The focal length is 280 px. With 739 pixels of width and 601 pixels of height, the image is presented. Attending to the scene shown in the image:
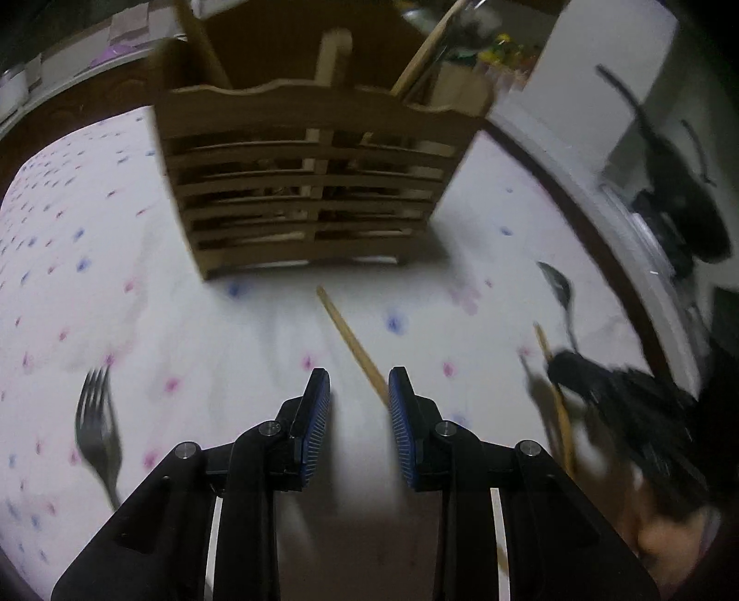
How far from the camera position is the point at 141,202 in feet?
0.58

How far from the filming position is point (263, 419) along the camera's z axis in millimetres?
129

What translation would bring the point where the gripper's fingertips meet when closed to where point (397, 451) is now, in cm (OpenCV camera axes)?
(2.2, 4.2, 0.3)

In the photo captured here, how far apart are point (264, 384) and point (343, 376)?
1.67 inches

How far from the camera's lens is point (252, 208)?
0.419 ft

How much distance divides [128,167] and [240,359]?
0.25 m

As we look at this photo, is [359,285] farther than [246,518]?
Yes

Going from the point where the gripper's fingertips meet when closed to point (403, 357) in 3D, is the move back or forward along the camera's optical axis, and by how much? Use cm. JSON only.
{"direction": "forward", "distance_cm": 3.3}

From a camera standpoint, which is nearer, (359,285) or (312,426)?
(312,426)

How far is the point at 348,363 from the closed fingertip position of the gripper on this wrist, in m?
0.02

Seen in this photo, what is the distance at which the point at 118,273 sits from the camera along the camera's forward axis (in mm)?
144

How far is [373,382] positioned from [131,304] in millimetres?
156

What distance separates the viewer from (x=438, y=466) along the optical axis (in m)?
0.07

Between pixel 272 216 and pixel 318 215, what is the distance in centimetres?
2.5

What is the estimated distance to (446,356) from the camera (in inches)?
6.70

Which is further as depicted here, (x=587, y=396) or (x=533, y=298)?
(x=533, y=298)

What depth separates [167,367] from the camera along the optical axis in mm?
127

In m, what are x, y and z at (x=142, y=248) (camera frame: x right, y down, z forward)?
(-0.151, -0.040, 0.159)

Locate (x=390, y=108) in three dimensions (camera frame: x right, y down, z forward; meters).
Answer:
(0.015, -0.080, 0.097)

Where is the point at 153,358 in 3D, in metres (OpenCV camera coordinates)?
(-0.112, 0.030, 0.127)

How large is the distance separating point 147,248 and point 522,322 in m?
0.29

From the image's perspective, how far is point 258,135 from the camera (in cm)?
9.7

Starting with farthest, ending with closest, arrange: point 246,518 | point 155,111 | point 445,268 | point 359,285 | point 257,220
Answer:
point 445,268, point 359,285, point 257,220, point 155,111, point 246,518

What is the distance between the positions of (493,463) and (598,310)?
298 mm

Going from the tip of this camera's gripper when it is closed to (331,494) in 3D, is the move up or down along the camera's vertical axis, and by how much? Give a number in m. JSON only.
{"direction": "down", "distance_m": 0.058}

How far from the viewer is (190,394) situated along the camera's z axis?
125mm

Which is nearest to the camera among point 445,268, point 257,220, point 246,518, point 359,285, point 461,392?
point 246,518
